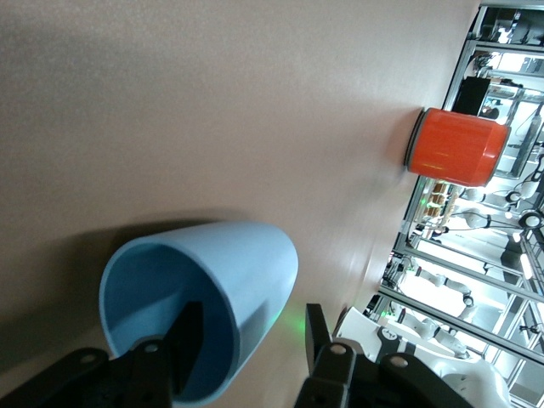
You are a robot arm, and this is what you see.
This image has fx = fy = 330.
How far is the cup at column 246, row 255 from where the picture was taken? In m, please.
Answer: 0.159 m.
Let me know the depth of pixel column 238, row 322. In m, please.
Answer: 0.132 m.
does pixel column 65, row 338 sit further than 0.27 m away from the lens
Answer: Nope.
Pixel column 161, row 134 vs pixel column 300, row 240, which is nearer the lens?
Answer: Pixel column 161, row 134.
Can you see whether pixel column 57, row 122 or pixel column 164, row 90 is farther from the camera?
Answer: Pixel column 164, row 90.
